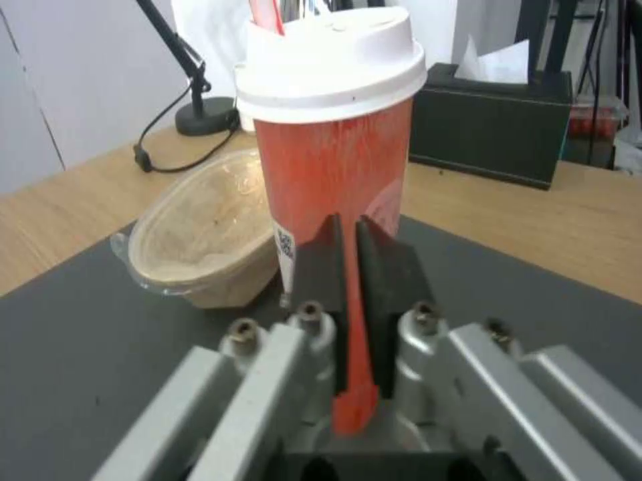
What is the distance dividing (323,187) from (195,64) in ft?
2.209

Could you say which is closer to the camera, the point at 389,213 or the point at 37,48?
the point at 389,213

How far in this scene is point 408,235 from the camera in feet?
1.267

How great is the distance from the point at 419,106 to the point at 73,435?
488mm

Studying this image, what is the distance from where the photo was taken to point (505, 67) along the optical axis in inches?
18.25

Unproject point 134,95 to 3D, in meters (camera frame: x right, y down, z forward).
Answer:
(-0.578, -0.337, 1.000)

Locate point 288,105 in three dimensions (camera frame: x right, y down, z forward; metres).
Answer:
(-0.013, -0.038, 0.123)

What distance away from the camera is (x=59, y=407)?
25.7 centimetres

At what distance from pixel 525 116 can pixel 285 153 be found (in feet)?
1.356

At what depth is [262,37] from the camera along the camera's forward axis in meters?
0.133

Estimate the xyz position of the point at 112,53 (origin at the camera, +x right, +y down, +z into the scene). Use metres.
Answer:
(-0.605, -0.407, 0.935)

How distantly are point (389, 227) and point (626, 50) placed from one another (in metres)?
2.417

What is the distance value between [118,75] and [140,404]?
0.965 metres

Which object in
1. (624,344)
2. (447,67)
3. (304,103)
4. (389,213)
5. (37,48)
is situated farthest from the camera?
(37,48)

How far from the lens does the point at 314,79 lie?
0.399 ft

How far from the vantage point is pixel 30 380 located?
277mm

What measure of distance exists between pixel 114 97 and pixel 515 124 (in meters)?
1.060

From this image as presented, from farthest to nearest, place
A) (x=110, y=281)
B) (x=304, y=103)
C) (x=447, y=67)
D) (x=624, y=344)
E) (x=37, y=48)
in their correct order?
(x=37, y=48) > (x=447, y=67) > (x=110, y=281) > (x=624, y=344) > (x=304, y=103)

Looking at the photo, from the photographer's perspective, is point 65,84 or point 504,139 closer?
point 504,139

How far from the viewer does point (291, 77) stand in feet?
0.408

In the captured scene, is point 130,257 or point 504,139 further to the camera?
point 504,139

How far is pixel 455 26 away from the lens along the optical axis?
530 mm

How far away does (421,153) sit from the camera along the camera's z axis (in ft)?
1.689
